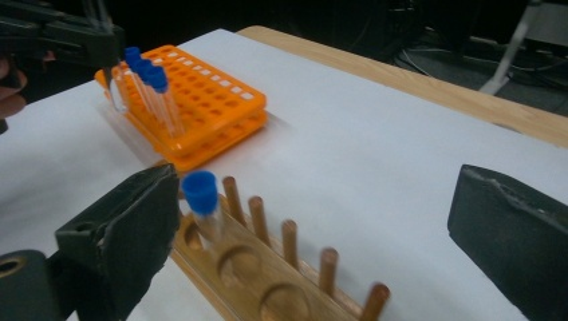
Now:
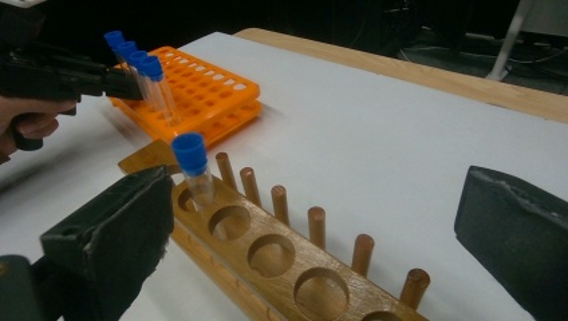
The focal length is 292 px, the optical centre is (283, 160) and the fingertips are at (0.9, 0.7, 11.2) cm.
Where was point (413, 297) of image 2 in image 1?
out of view
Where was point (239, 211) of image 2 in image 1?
[247, 252]
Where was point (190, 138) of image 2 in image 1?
[201, 177]
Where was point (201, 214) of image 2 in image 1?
[209, 254]
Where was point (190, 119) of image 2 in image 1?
[195, 130]
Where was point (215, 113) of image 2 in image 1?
[220, 124]
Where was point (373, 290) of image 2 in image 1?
out of view
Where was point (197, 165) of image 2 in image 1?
[207, 206]
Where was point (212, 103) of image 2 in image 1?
[217, 112]
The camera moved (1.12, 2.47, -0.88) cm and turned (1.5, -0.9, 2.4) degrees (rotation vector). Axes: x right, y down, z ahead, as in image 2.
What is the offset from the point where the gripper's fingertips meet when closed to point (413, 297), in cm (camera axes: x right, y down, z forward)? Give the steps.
Same point in image 1: out of view, so can't triangulate
Depth by eye: about 13.7 cm
Right of the camera = (x - centre x) * depth / focal length = (413 - 283) * 13.7 / 292 = 6.1 cm
Down from the camera = (y - centre y) * depth / focal length = (297 - 160) * 13.7 / 292 = 6.4 cm
Offset = (right, down, depth) - fingertips = (6.1, 6.4, 13.7) - (0.9, 0.7, 11.2) = (5.2, 5.7, 2.5) cm
Would closing now pinch that exact spot? no
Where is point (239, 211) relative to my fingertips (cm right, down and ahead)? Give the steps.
Same point in image 1: (247, 252)
Lens distortion: small
With the camera's turn undone = (247, 252) rotated by (-1.5, 0.9, -2.4) degrees = (255, 262)
Parallax in y = 262 - 211 = 51 px
Pixels from centre = 262 - 160 = 102 px
Depth = (focal length * move down - pixels from centre * move ahead) / parallax = (292 * 2.47 - 102 * (-0.88)) / 51 = (721.24 - (-89.76)) / 51 = 811 / 51 = 15.9 cm
Right of the camera = (x - centre x) * depth / focal length = (239 - 283) * 15.9 / 292 = -2.4 cm
Down from the camera = (y - centre y) * depth / focal length = (211 - 160) * 15.9 / 292 = 2.8 cm
Offset = (right, down, depth) - fingertips = (-2.4, 2.8, 15.9) - (0.9, 0.7, 11.2) = (-3.3, 2.1, 4.7) cm
Would closing now pinch that exact spot? no
